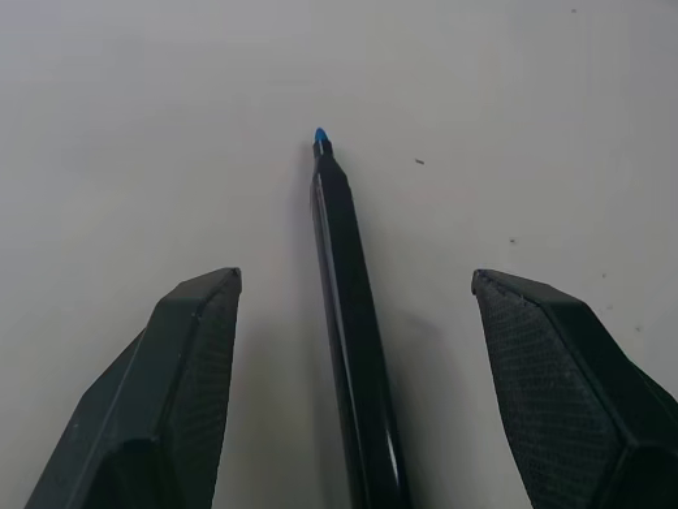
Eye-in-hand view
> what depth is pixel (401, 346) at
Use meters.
Maybe 0.111 meters.
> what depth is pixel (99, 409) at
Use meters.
Maybe 0.062 meters.
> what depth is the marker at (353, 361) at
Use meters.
Maybe 0.100 meters.
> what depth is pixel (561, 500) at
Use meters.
Maybe 0.070 meters.
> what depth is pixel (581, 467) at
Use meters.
Maybe 0.066 meters.
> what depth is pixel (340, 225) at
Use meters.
Maybe 0.117 meters.
